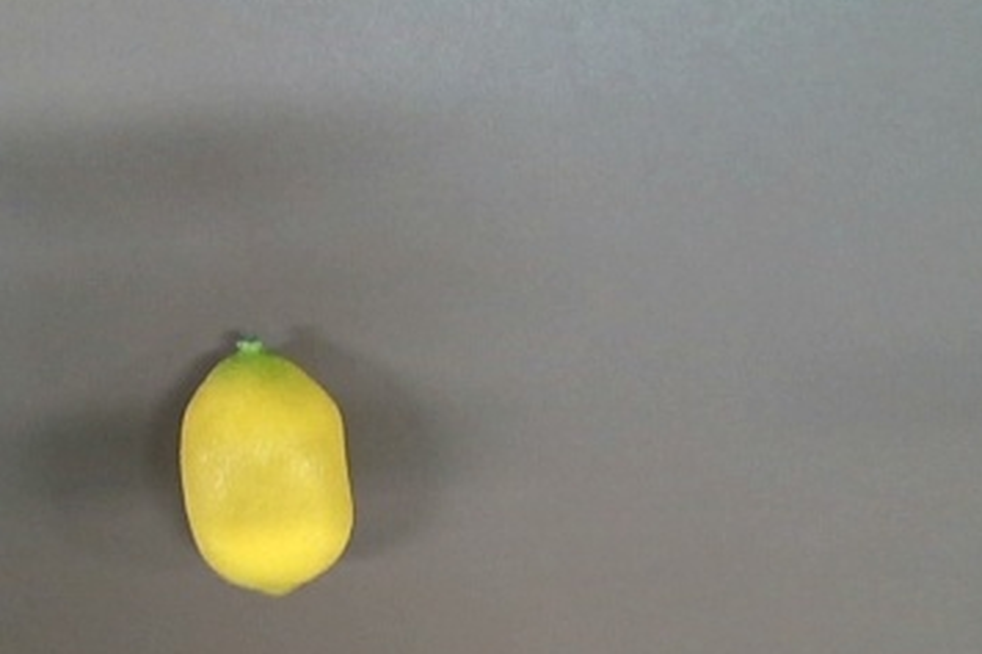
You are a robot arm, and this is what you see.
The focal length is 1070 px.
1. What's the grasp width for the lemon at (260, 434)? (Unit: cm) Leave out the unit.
5.7
